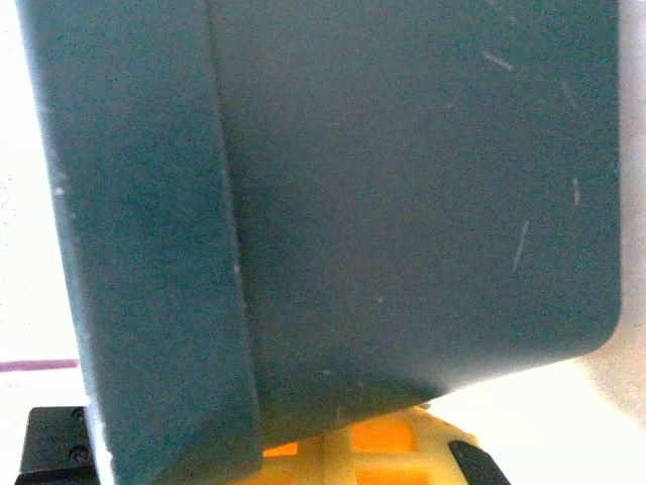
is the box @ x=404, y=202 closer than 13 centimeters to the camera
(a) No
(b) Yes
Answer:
(b) Yes
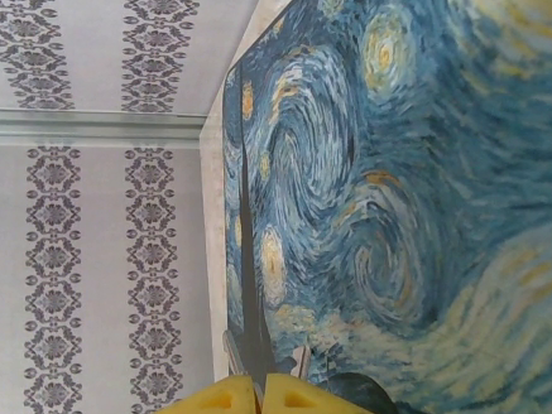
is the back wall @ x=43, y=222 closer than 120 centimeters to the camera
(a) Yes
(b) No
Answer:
(a) Yes
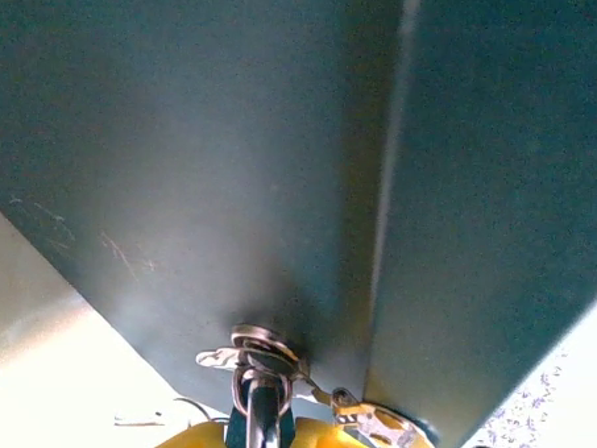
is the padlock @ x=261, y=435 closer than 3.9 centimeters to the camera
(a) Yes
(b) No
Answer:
(b) No
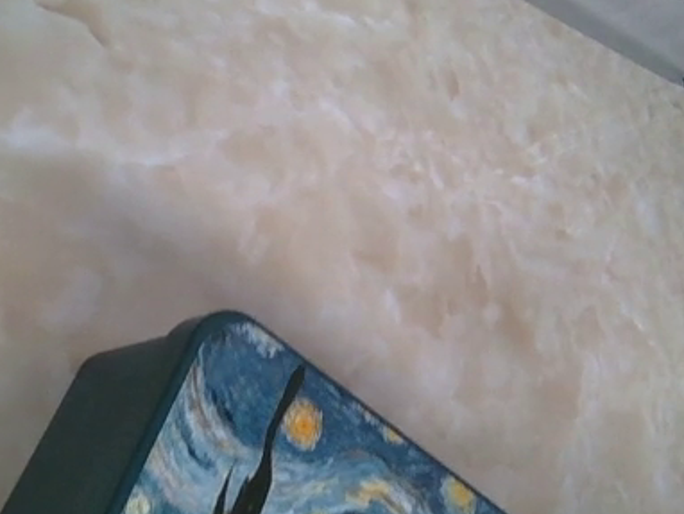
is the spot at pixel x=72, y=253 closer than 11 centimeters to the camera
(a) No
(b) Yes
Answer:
(a) No
